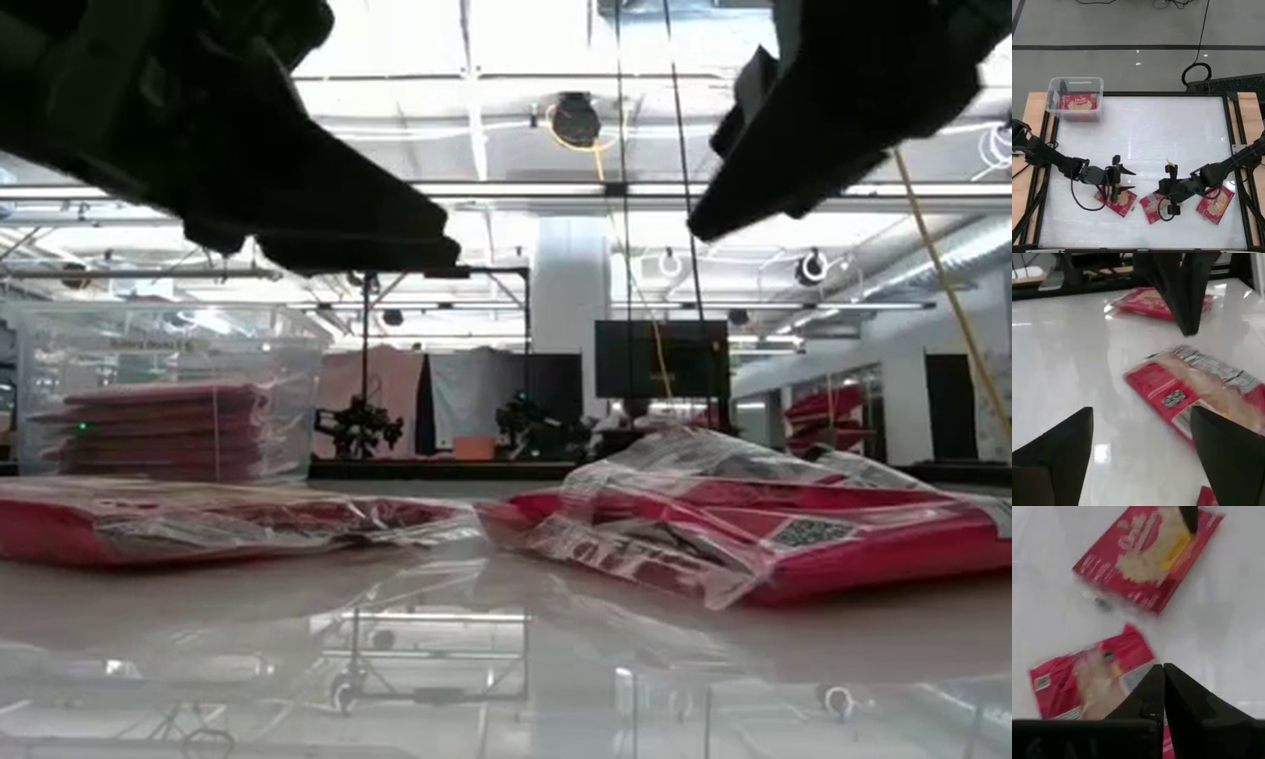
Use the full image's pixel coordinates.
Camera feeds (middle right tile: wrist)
Would the gripper still be short of the popcorn bags at <1217, 395> after advancing 50 mm in the direction it points?
Yep
aligned with the popcorn bags at <1217, 395> within 50 mm?
Nope
